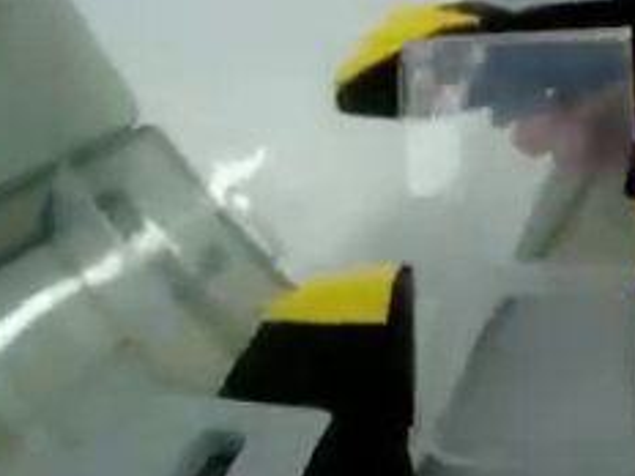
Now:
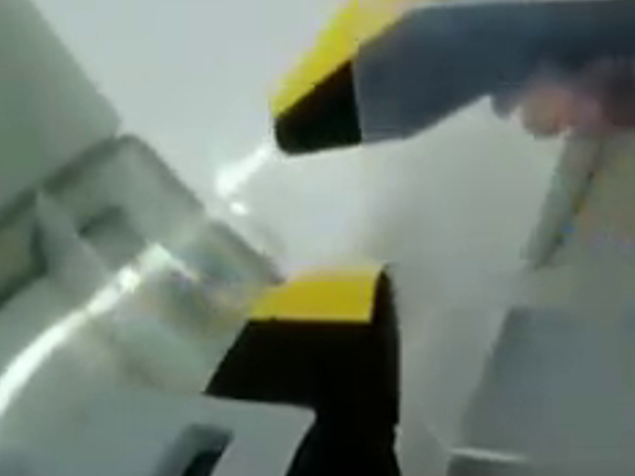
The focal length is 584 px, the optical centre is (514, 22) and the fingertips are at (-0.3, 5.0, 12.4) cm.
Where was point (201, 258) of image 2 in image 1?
[200, 246]
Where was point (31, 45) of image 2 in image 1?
[60, 27]
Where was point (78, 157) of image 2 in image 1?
[97, 139]
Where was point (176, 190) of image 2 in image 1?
[186, 180]
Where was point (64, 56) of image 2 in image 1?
[93, 41]
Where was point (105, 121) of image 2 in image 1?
[125, 109]
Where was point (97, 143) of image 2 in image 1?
[116, 129]
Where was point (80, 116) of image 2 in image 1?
[101, 101]
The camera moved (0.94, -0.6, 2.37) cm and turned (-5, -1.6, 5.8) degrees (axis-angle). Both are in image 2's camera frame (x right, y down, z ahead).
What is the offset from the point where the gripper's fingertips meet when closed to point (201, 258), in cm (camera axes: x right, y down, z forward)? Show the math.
Same point in image 1: (200, 246)
Lens distortion: too large to triangulate
Depth by eye ≈ 19.5 cm
Right of the camera ≈ -12.5 cm
Down from the camera ≈ 9.5 cm
Offset = (right, down, depth) - fingertips = (-12.5, 9.5, 19.5) - (-0.3, 5.0, 12.4) = (-12.2, 4.5, 7.1) cm
Between the fingers? no
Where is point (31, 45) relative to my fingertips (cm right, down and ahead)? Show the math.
Same point in image 1: (60, 27)
Lens distortion: too large to triangulate
Depth by eye ≈ 18.6 cm
Right of the camera ≈ -20.7 cm
Down from the camera ≈ 1.0 cm
Offset = (right, down, depth) - fingertips = (-20.7, 1.0, 18.6) - (-0.3, 5.0, 12.4) = (-20.4, -4.0, 6.2) cm
Between the fingers? no
